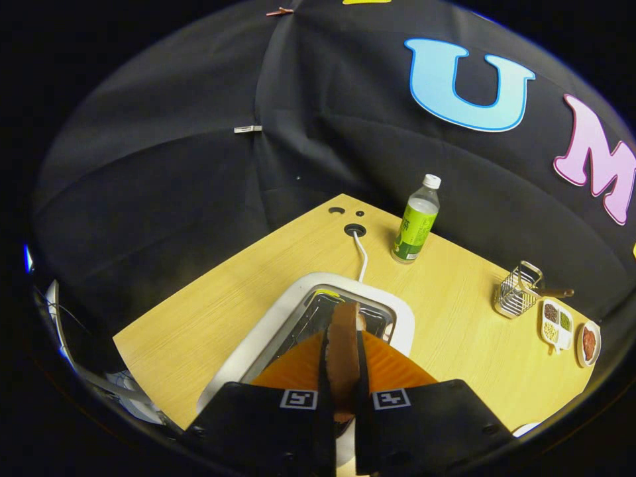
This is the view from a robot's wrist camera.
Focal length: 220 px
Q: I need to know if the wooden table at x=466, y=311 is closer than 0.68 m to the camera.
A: yes
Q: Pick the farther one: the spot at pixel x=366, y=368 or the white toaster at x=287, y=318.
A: white toaster at x=287, y=318
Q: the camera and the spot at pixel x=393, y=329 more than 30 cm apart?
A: no
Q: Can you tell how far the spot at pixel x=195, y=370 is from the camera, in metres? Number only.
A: 0.243
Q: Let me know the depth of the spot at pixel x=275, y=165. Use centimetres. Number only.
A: 77.3
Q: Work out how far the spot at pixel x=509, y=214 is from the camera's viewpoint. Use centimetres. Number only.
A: 39.7
